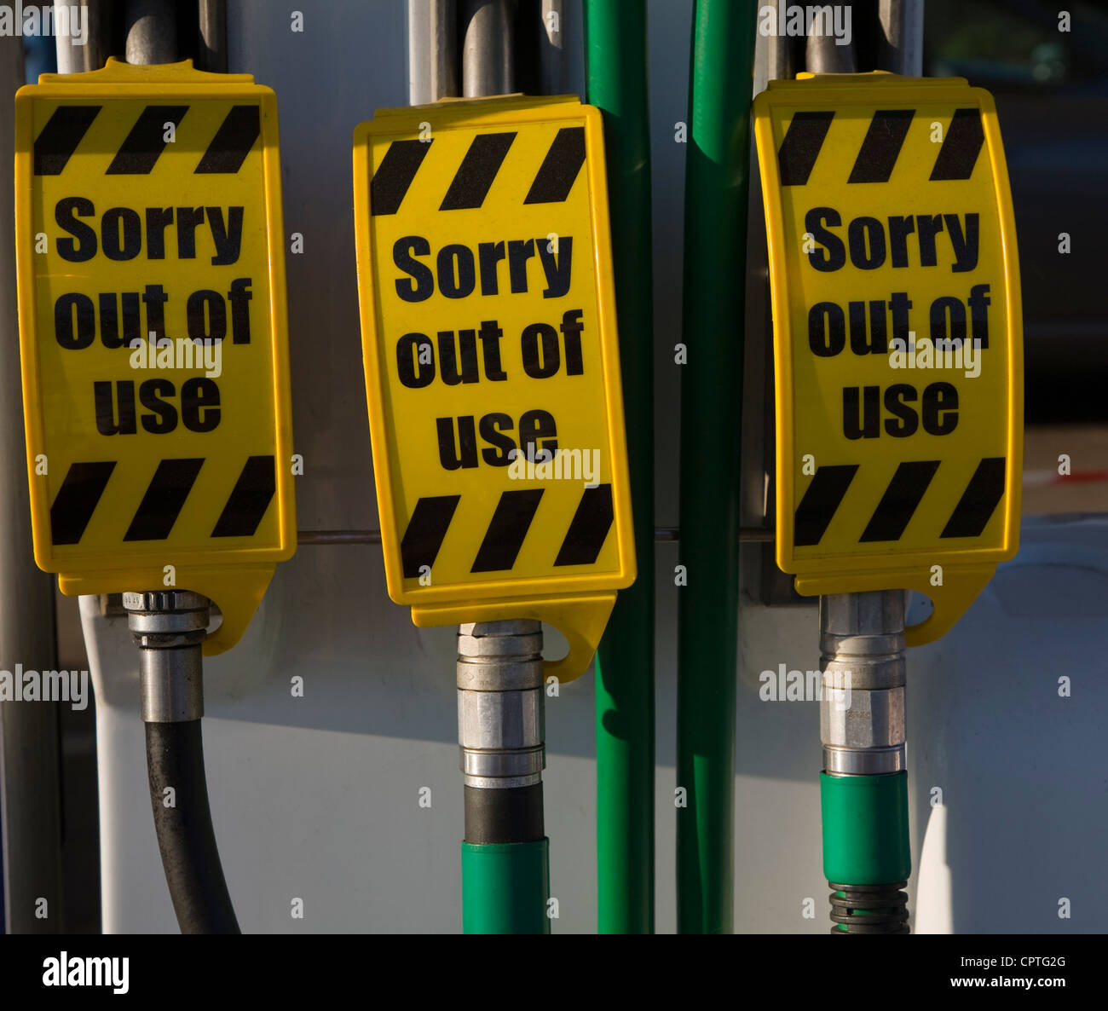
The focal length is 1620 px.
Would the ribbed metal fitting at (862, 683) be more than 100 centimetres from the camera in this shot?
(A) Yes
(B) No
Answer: (B)
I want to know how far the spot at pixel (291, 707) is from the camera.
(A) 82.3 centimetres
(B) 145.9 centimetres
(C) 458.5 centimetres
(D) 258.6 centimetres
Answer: (A)
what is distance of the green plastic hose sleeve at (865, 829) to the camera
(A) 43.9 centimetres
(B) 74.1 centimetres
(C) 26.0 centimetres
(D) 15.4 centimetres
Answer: (B)
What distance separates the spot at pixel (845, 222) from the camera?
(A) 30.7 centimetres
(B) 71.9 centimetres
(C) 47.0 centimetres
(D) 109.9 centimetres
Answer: (B)
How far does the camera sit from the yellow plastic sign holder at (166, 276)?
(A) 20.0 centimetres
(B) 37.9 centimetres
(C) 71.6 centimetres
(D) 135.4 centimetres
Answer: (C)
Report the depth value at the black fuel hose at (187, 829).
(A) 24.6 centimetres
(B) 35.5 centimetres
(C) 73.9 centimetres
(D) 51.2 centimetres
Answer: (C)
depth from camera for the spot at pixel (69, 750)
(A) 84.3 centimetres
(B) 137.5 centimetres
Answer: (A)
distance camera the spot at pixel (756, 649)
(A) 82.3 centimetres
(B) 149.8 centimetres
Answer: (A)
